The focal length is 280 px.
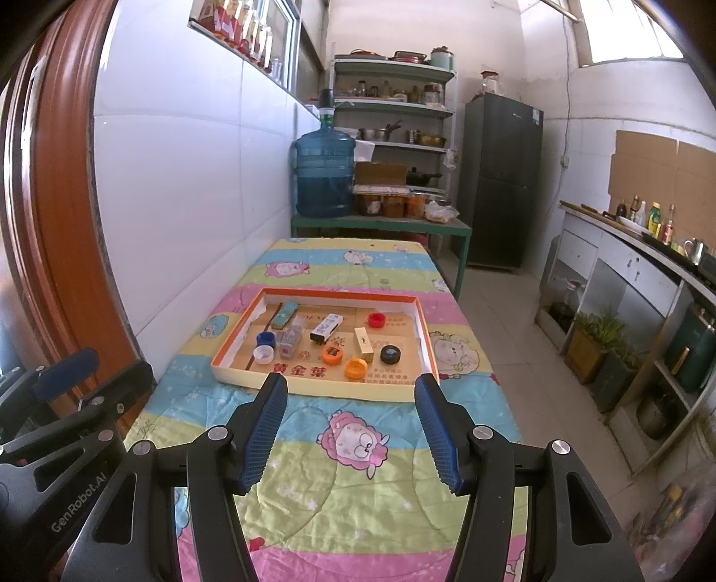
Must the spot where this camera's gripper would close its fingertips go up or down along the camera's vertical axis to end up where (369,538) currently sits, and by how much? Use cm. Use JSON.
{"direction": "down", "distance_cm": 17.5}

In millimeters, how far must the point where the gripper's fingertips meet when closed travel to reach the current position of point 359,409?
216

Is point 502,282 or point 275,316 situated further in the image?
point 502,282

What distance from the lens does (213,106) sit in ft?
1.305

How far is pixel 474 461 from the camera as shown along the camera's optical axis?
0.222ft

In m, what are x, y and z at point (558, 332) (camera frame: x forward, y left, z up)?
(1.218, -1.141, -0.146)

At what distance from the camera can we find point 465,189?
6.568 feet

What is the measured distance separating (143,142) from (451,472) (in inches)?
18.20

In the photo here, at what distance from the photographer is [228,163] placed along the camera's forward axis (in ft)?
1.712

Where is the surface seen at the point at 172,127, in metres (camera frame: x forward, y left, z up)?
(0.301, 0.289, 0.287)

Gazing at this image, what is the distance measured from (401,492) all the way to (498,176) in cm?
222.0

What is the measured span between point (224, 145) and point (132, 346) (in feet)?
1.495

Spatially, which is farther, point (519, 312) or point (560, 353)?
point (519, 312)

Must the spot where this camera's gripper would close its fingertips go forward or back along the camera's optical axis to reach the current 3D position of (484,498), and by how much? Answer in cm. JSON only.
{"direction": "back", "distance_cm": 7.9}

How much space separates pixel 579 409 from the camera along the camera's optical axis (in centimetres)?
85.7

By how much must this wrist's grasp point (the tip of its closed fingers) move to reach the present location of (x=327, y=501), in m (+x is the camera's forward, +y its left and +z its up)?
(0.091, 0.026, -0.153)

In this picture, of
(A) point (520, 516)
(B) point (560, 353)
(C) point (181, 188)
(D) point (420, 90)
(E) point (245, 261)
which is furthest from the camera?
(D) point (420, 90)

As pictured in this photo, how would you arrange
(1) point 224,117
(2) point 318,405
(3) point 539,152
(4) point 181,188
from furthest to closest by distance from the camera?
(3) point 539,152 > (1) point 224,117 > (4) point 181,188 > (2) point 318,405

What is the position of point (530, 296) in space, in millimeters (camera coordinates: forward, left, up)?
(1770, -1335, 74)

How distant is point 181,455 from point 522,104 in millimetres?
2475

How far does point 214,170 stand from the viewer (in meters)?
0.471

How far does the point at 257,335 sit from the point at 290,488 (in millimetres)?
248

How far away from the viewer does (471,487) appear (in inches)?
2.40

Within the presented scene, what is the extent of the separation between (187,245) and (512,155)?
7.314ft

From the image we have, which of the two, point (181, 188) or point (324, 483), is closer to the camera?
point (324, 483)

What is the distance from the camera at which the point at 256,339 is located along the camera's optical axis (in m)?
0.431

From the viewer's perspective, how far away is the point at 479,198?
186.5 cm
